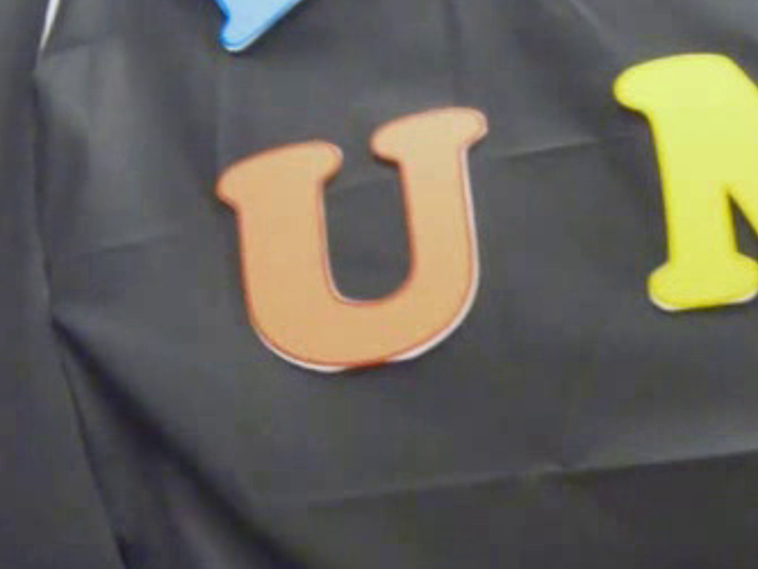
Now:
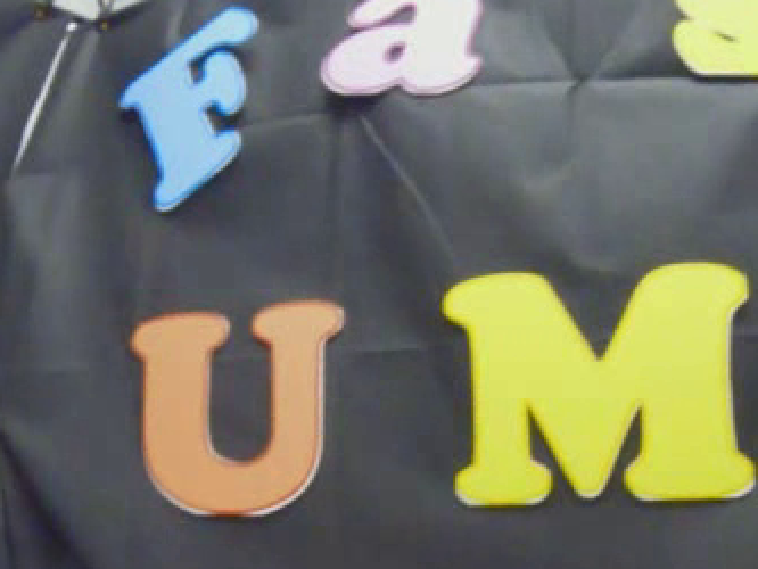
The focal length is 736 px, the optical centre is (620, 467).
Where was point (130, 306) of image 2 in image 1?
[210, 154]
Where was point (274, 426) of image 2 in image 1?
[414, 252]
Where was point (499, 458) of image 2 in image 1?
[699, 253]
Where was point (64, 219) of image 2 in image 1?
[111, 87]
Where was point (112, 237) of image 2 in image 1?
[175, 92]
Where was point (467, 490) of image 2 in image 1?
[664, 293]
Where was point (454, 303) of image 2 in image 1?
[626, 88]
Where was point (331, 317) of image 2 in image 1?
[470, 122]
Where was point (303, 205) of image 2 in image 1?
[414, 18]
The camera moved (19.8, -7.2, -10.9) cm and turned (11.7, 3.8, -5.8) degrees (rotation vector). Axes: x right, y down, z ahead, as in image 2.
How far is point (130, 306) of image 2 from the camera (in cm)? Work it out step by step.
In image 1: (210, 154)
Lens distortion: too large to triangulate
Depth by eye ≈ 85.8 cm
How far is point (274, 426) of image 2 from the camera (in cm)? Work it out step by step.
In image 1: (414, 252)
Lens distortion: too large to triangulate
Depth by eye ≈ 86.4 cm
